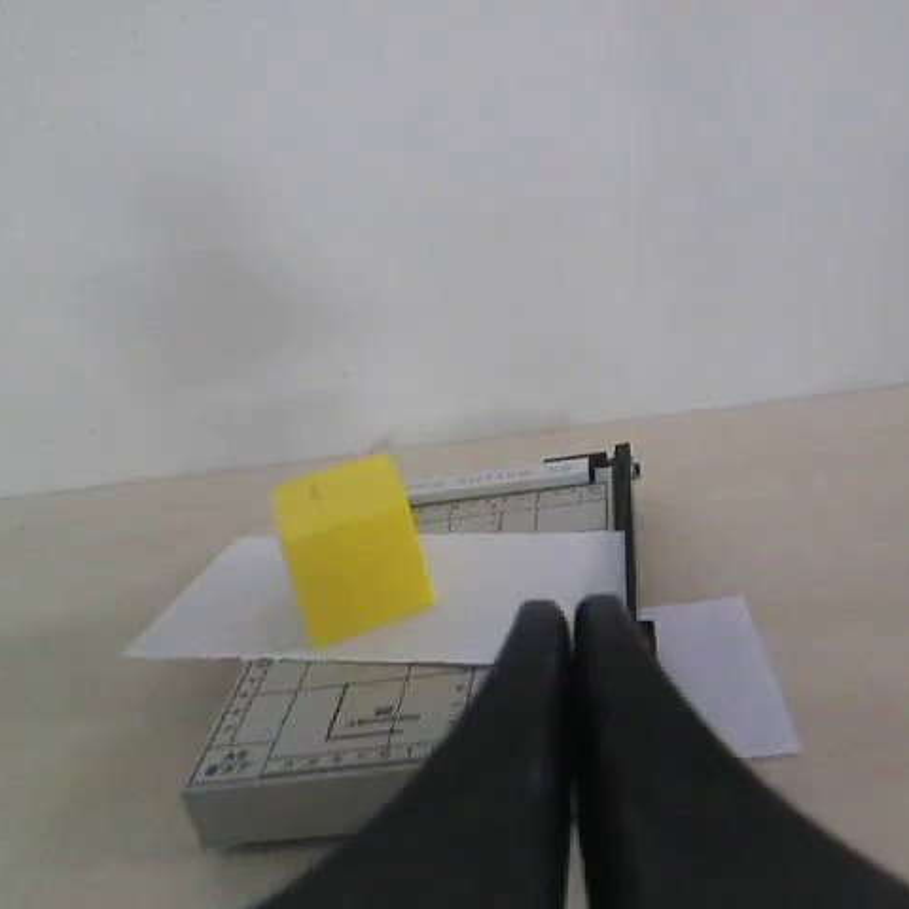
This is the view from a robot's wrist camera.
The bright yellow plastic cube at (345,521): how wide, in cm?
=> 5.8 centimeters
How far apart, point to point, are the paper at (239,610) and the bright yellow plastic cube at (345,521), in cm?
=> 10.4 centimeters
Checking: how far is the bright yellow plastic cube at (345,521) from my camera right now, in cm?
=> 42.9 centimeters
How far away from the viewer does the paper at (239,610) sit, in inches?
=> 19.2 inches
